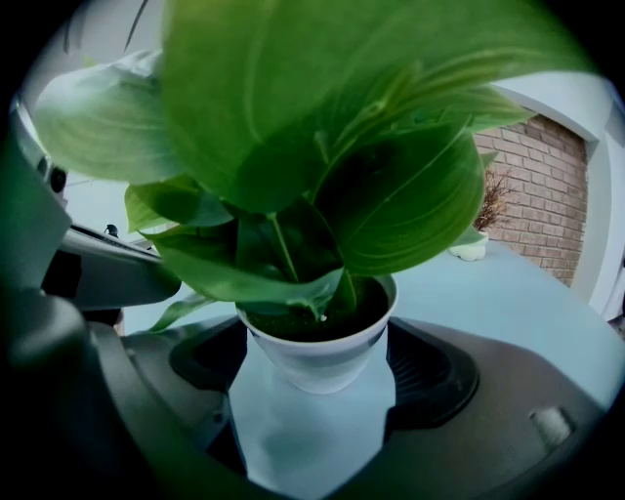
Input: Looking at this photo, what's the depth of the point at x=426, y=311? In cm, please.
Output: Close to 16 cm.
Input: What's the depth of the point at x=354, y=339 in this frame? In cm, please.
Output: The point at x=354, y=339 sits about 7 cm away.
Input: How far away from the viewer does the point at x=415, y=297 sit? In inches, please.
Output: I'd estimate 7 in.
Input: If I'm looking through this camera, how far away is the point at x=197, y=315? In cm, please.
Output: Close to 19 cm.
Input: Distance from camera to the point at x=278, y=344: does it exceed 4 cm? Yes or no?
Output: Yes.
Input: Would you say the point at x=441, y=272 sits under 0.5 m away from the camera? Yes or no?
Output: Yes.
